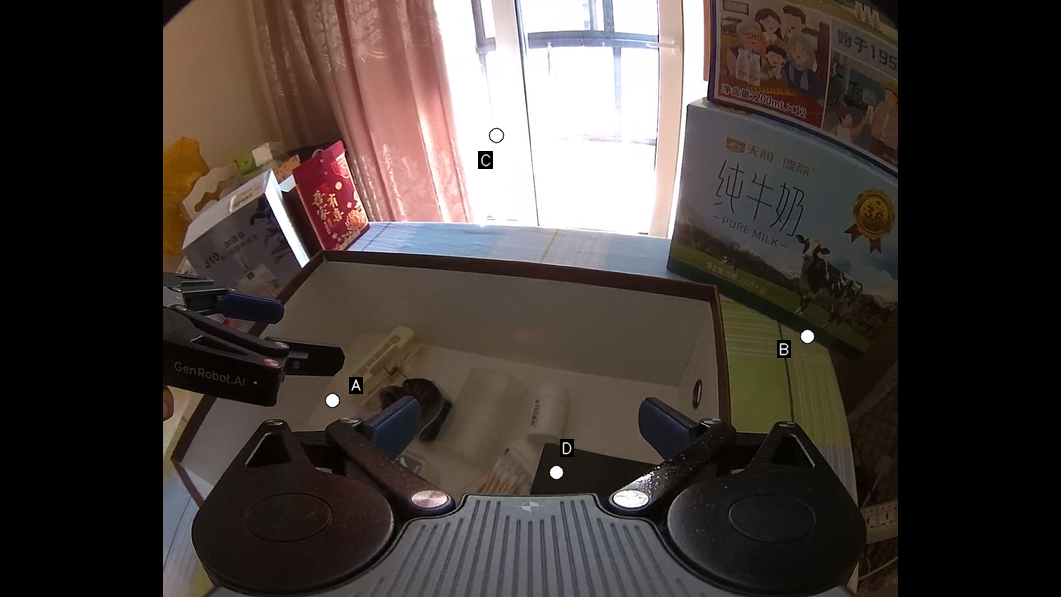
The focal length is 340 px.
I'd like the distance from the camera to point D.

Approx. 7.7 inches

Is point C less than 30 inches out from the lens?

No

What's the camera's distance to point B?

Approx. 11.6 inches

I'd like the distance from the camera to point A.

Approx. 12.0 inches

